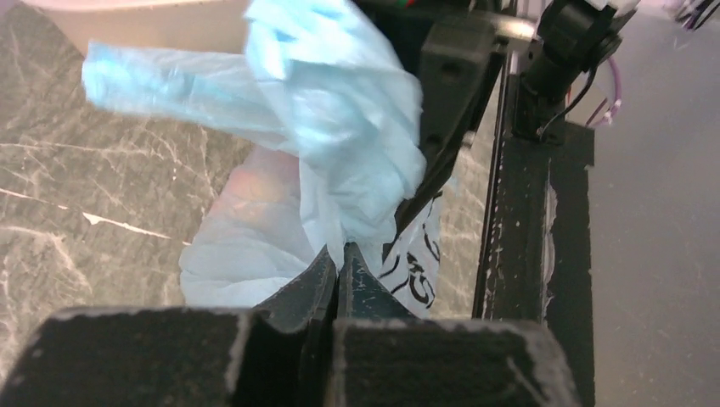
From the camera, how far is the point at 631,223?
44.3cm

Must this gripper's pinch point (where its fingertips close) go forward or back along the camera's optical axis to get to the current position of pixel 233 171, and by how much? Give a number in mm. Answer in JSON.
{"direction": "forward", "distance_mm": 275}

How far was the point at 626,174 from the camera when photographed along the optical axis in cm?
47.5

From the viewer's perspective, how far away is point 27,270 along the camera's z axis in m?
0.364

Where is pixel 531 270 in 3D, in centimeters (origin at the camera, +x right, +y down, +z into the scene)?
(19.2, 7.2, 40.7)

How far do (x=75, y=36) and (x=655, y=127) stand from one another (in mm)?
730

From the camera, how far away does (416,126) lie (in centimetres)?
14.6

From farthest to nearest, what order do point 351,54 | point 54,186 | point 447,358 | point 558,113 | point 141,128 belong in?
point 558,113
point 141,128
point 54,186
point 351,54
point 447,358

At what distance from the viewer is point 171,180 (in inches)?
16.58

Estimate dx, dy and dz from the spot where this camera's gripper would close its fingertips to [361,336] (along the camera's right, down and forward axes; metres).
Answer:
(0.006, -0.006, -0.117)

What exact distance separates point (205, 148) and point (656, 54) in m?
0.705

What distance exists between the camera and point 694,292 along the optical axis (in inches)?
16.18

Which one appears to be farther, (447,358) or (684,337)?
(684,337)

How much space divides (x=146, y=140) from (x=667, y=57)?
2.584 feet

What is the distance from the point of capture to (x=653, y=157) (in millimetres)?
492

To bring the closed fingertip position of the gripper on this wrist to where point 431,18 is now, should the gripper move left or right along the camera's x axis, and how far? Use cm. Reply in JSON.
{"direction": "right", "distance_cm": 3.1}

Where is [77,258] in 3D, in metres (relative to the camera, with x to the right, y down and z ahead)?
(-0.290, 0.054, 0.374)

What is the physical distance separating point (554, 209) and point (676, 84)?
33.9 cm

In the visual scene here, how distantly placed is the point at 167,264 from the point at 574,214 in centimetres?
46.6

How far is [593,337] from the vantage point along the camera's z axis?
14.87 inches

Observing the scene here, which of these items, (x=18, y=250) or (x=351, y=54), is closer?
(x=351, y=54)

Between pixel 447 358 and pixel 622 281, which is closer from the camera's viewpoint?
pixel 447 358

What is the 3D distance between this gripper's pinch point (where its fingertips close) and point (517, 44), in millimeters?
101

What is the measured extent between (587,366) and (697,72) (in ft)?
1.732

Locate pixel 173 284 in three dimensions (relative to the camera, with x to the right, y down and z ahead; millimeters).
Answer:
(-189, 80, 370)

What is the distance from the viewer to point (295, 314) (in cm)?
7.7

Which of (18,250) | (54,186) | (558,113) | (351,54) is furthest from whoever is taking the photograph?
(558,113)
